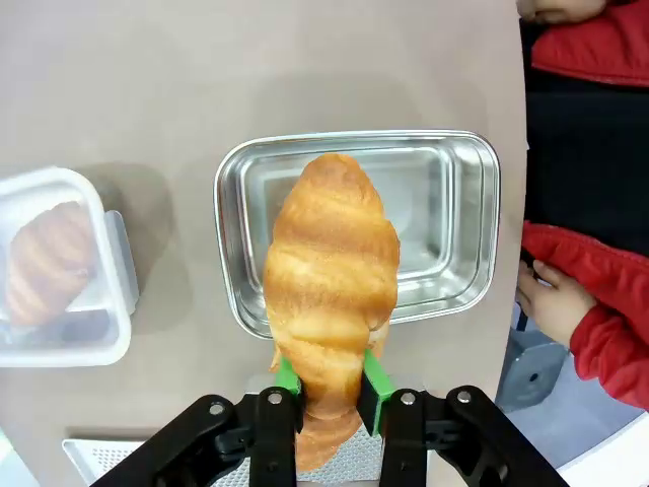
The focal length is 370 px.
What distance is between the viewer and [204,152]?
24.4 cm

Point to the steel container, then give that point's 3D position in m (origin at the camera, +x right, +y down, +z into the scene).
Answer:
[484,233], at (0.115, -0.012, 0.251)

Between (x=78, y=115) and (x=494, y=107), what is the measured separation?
12.87 inches

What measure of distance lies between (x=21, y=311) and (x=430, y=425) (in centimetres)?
28.8

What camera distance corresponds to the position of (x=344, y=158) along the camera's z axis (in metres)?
0.12

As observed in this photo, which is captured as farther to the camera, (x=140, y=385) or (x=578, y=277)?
(x=578, y=277)

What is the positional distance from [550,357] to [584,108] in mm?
1028

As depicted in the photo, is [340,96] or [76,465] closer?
[340,96]

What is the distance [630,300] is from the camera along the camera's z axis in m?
0.27

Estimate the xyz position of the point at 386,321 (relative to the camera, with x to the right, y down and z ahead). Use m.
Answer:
(0.022, 0.025, 0.131)

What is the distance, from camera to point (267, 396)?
0.10 m

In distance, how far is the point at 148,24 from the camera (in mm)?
208

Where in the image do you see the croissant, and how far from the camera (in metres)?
[330,274], 0.116 metres

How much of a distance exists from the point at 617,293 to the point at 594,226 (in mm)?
74

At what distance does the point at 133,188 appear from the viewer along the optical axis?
0.792ft

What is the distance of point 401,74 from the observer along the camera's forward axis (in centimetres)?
25.0

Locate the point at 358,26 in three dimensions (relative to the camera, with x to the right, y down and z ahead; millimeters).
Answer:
(24, -163, 234)

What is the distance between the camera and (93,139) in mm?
225

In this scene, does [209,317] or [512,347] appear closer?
[209,317]
